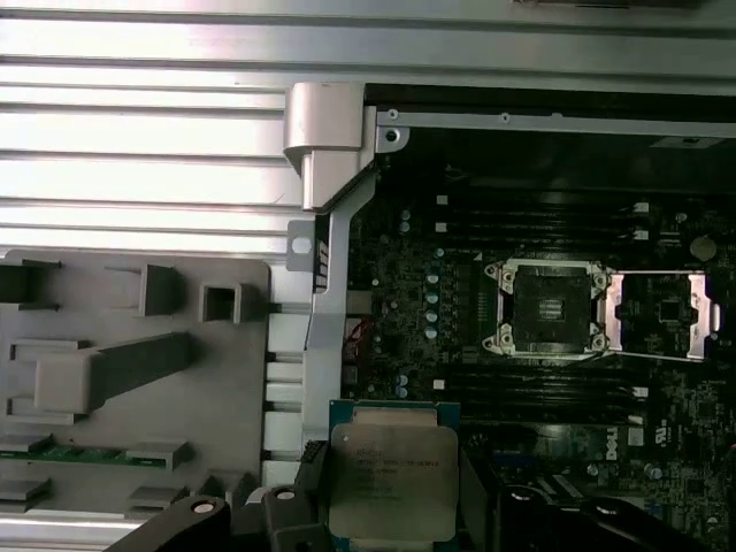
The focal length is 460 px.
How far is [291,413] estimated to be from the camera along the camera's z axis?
366mm

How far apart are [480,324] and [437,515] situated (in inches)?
8.30

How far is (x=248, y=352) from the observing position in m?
0.36

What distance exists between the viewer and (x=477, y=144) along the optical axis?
0.753ft

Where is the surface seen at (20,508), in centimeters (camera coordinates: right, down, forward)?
(-26.1, 17.1, 33.9)

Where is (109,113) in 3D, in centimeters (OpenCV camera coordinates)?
(-21.4, -14.1, 37.6)

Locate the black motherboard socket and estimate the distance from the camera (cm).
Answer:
(551, 305), 34.5 cm

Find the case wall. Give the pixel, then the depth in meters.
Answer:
(327, 131), 0.201 meters

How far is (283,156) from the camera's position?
14.64 inches

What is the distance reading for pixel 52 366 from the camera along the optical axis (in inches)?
8.85

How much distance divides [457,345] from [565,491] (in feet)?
0.39

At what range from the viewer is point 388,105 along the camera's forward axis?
0.20 meters

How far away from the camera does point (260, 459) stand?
14.35 inches

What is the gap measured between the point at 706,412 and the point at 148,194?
47.2cm

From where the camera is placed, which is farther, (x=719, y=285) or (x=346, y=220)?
(x=719, y=285)

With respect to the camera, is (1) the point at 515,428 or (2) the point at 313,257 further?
(1) the point at 515,428

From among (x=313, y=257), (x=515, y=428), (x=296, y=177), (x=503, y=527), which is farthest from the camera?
(x=296, y=177)

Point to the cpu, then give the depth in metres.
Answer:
(391,472), 0.152 metres

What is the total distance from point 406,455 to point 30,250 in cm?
37.5

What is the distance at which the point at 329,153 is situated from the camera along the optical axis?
0.20m
